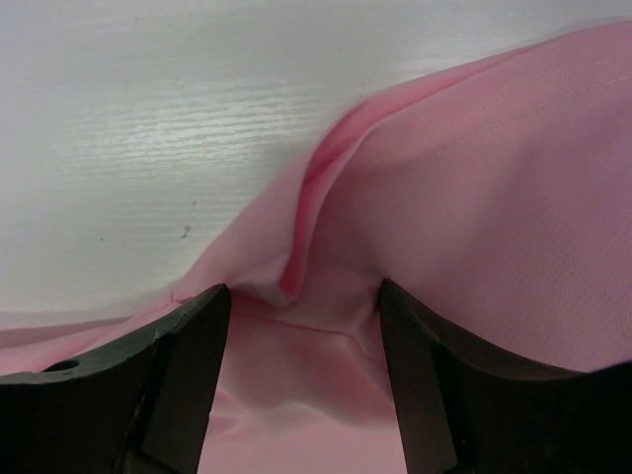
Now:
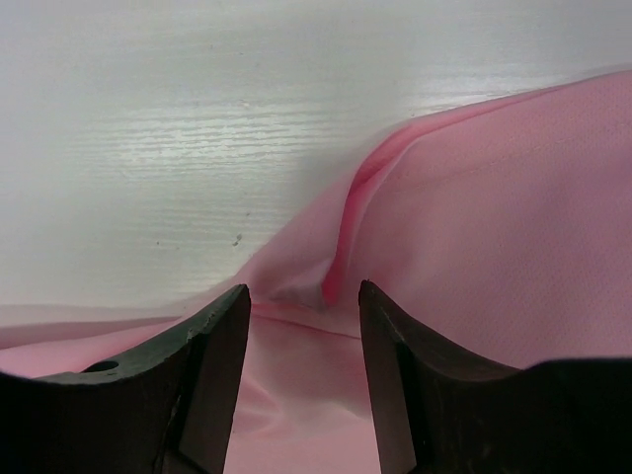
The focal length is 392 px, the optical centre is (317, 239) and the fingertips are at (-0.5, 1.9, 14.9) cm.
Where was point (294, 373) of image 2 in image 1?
[255, 371]
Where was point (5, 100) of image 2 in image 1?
out of view
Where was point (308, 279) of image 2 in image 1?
[265, 274]
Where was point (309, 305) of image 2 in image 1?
[267, 300]
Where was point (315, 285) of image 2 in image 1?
[273, 280]
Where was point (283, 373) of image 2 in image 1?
[243, 372]
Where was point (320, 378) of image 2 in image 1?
[283, 376]
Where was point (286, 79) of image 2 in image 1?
[222, 52]
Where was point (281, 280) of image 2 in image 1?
[238, 275]
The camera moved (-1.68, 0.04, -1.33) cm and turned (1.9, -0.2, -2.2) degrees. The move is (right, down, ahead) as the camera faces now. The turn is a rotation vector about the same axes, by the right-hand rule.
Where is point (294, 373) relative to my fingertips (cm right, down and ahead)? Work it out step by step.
Same point in image 1: (255, 371)
Lens distortion: small
With the camera's turn undone = (255, 371) rotated by (-1.9, 0.2, 2.2) degrees = (250, 383)
Parallax in x = 250 - 294 = -44 px
Pixels from centre = 250 - 317 = -67 px
Depth = (focal length × move right - pixels from centre × move ahead) / parallax = (392 × (-1.68) - (-67) × (-1.33)) / (-44) = (-658.56 - 89.11) / (-44) = -747.67 / (-44) = 17.0 cm
Right of the camera = (x - centre x) × depth / focal length = (294 - 317) × 17.0 / 392 = -1.0 cm
Down from the camera = (y - centre y) × depth / focal length = (373 - 239) × 17.0 / 392 = 5.8 cm
From the fingertips = (right, down, depth) - fingertips = (-1.0, 5.8, 17.0) - (-0.5, 1.9, 14.9) = (-0.5, 3.9, 2.1) cm
Would closing now pinch that exact spot? no
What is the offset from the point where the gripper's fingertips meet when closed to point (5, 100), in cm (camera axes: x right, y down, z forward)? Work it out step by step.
Same point in image 1: out of view, so can't triangulate
Depth ≈ 15.7 cm
Right of the camera ≈ -12.7 cm
Down from the camera ≈ -5.7 cm
From the fingertips = (right, down, depth) - fingertips = (-12.7, -5.7, 15.7) - (-0.5, 1.9, 14.9) = (-12.2, -7.6, 0.8) cm
Would closing now pinch that exact spot? no
